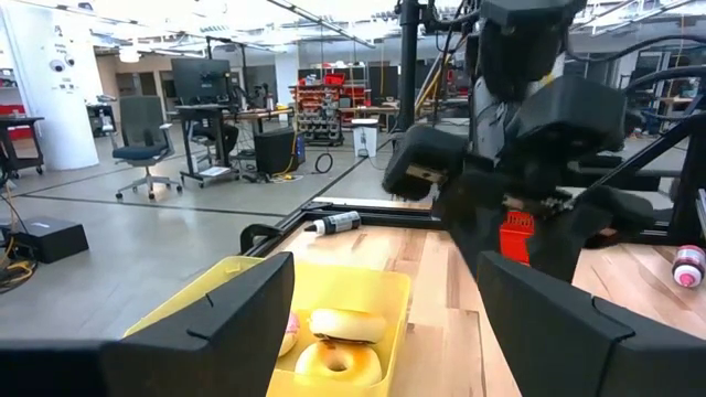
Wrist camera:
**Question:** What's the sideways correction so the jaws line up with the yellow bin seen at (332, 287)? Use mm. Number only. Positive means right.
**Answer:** -42

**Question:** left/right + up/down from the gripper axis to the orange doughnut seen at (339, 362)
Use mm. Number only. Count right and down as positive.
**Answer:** (-27, 210)

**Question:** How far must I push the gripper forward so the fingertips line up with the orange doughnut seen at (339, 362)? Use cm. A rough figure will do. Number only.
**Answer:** 18

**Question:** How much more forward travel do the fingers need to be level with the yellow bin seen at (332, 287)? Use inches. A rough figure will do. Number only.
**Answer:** 12

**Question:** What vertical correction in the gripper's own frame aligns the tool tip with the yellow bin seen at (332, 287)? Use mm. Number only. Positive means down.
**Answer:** 209

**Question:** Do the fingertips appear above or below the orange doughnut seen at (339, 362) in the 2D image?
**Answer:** above

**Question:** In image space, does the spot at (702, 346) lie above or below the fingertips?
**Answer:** below

